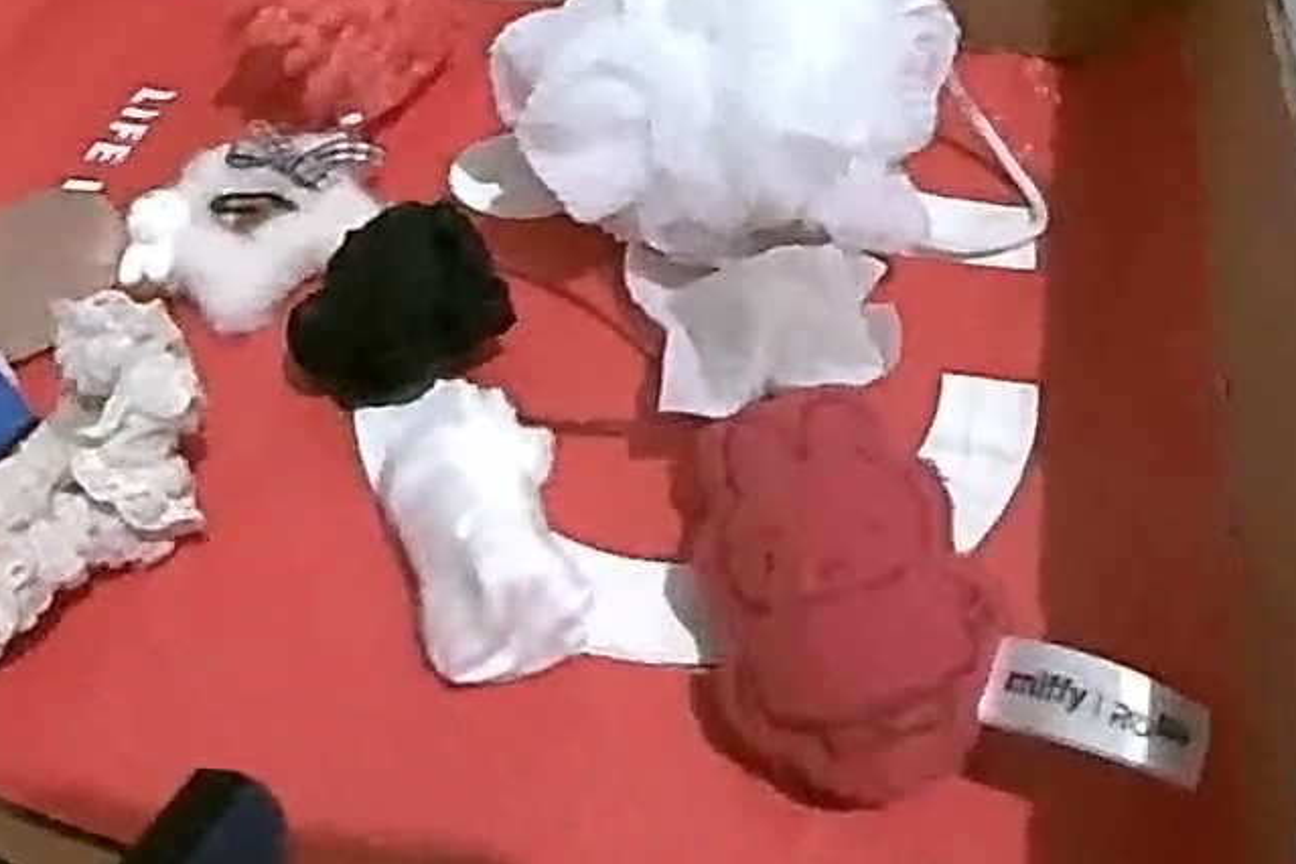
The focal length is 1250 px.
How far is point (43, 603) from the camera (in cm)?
18.5
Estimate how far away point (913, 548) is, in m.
0.182
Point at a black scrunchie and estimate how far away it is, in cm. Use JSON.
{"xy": [412, 303], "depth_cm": 21.7}
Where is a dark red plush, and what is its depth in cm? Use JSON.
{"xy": [865, 631], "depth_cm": 17.5}
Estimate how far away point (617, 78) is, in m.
0.224
